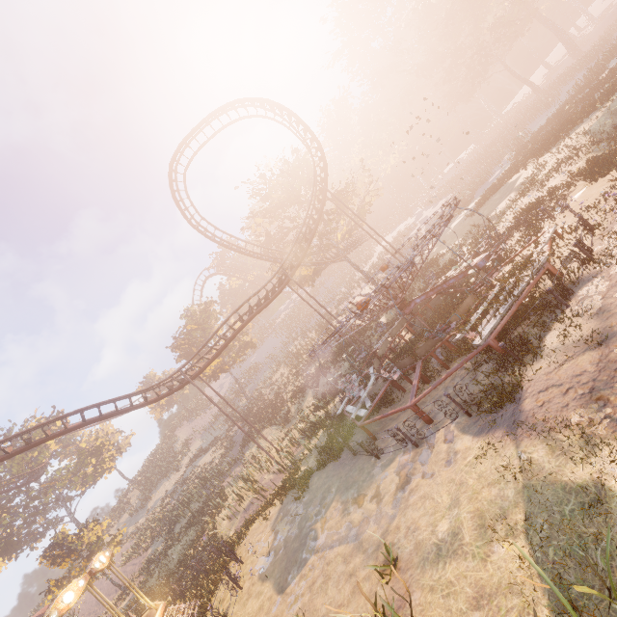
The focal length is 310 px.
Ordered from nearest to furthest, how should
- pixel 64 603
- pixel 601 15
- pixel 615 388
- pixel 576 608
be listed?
1. pixel 576 608
2. pixel 615 388
3. pixel 64 603
4. pixel 601 15

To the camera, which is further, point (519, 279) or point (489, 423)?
point (519, 279)

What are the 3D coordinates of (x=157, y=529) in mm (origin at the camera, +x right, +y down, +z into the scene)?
(-15833, 23219, 32375)

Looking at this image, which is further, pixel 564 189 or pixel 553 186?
pixel 553 186

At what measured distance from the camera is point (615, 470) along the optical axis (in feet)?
15.4

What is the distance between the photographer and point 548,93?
47094 mm

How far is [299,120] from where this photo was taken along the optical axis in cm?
2522

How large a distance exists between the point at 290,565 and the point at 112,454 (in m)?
42.6

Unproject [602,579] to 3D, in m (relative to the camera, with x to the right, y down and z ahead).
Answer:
(3.54, 3.27, 3.72)

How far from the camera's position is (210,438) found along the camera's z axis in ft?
151

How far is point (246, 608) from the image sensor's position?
10.8 metres

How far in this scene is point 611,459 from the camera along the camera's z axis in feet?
16.0

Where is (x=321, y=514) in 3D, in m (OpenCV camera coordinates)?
(0.48, 7.66, 11.48)

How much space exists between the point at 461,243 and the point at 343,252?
15.7 metres

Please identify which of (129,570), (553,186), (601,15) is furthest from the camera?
(601,15)

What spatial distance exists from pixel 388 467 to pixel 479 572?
5106 mm

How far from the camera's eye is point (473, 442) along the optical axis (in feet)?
25.4

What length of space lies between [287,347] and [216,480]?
25.5 meters

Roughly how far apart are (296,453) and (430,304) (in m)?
13.3

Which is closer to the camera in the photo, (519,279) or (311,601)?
(311,601)

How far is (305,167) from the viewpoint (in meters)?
35.8

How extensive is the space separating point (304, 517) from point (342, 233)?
35810mm

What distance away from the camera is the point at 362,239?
137 ft
